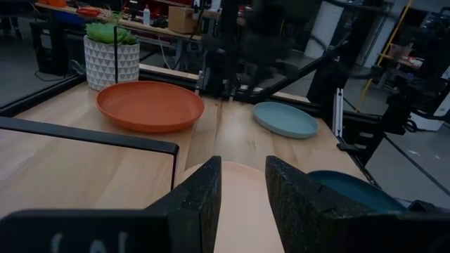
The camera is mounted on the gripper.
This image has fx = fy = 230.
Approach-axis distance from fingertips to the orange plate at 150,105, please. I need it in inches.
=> I'd say 15.3 inches.
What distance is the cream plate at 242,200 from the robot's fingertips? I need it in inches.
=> It's 11.1 inches.
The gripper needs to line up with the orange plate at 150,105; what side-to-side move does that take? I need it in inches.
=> 7.1 inches to the left, approximately.
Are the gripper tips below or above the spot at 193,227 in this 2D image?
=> The gripper tips appear above the spot at 193,227 in the 2D image.
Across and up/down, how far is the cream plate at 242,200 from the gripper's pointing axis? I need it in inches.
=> It's 0.6 inches to the right and 7.2 inches down.
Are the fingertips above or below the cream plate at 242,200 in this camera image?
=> In the camera image, the fingertips are above the cream plate at 242,200.
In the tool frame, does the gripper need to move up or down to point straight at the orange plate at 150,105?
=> It's down.
